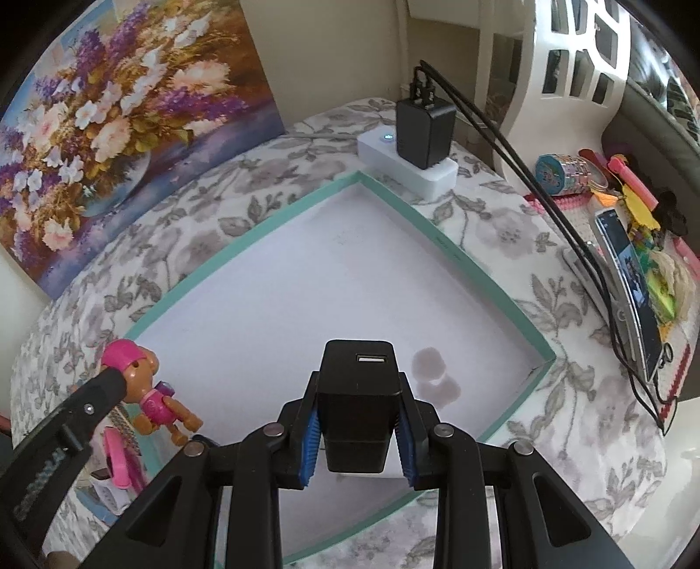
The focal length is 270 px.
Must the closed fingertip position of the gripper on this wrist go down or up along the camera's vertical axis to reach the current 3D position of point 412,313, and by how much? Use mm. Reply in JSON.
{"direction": "up", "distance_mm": 33}

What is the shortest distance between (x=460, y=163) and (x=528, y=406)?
0.27 meters

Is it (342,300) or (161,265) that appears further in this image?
(161,265)

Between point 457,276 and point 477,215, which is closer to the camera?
point 457,276

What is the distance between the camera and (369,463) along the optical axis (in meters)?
0.10

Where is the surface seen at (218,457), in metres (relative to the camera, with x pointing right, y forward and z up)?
(-0.043, 0.067, -0.047)

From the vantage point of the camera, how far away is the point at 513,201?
0.784ft

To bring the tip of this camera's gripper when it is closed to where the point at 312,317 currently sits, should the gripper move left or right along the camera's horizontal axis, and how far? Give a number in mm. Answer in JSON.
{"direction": "left", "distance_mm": 34}

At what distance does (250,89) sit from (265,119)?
5.7 centimetres

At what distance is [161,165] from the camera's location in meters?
0.28

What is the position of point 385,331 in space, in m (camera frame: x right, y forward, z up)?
(0.022, 0.194, -0.017)

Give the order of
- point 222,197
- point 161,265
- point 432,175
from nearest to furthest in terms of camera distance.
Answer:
point 432,175 < point 161,265 < point 222,197

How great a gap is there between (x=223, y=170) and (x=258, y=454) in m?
0.39

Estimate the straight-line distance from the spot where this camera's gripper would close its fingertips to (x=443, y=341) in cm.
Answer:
8.5

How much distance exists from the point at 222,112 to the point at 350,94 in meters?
0.24

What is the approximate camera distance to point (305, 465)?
0.226ft

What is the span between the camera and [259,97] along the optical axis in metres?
0.28

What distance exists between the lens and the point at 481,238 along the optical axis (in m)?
0.22

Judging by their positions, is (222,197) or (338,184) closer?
(338,184)

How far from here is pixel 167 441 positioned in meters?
0.17

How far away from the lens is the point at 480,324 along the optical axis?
0.19 meters

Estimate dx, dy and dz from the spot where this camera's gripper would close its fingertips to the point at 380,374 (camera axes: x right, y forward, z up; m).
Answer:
(0.009, -0.029, 0.011)

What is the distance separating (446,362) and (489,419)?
53 millimetres

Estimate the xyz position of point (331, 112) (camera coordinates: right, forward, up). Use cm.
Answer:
(-3.9, 35.7, 32.3)

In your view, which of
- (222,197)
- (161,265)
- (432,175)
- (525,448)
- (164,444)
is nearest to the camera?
(525,448)

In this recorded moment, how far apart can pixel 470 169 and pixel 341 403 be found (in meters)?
0.30

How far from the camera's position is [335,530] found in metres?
0.14
